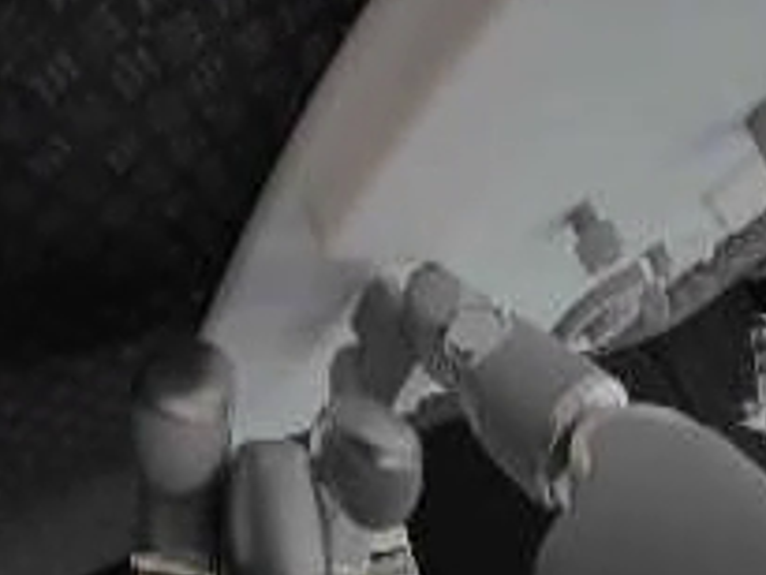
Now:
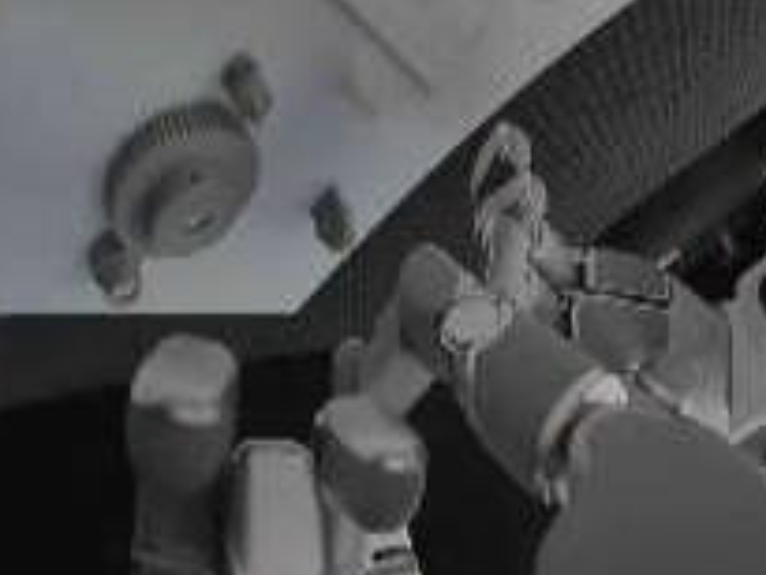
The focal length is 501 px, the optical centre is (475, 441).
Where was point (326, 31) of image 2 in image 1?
[697, 218]
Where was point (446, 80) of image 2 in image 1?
[738, 219]
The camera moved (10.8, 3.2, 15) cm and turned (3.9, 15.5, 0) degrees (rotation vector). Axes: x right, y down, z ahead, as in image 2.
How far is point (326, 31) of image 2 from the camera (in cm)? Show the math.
Same point in image 1: (697, 218)
Lens distortion: too large to triangulate
Estimated depth ≈ 15.4 cm
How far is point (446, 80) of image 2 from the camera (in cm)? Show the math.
Same point in image 1: (738, 219)
Lens distortion: too large to triangulate
Estimated depth ≈ 21.1 cm
